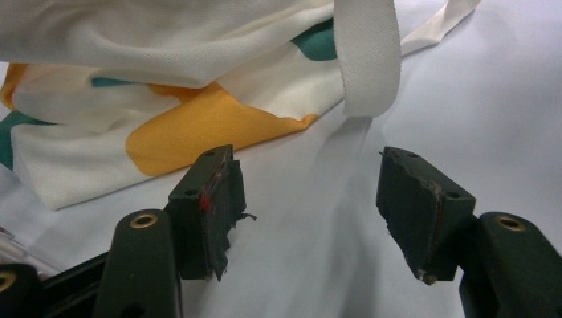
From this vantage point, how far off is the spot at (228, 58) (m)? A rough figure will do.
0.12 m.
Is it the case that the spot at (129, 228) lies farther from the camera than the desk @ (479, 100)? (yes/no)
No.
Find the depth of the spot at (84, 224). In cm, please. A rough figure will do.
14 cm.
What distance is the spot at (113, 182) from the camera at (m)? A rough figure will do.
0.14 m.
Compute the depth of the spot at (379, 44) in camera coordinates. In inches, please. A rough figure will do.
4 in.
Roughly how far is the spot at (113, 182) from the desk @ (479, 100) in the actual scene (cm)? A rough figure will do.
21 cm.
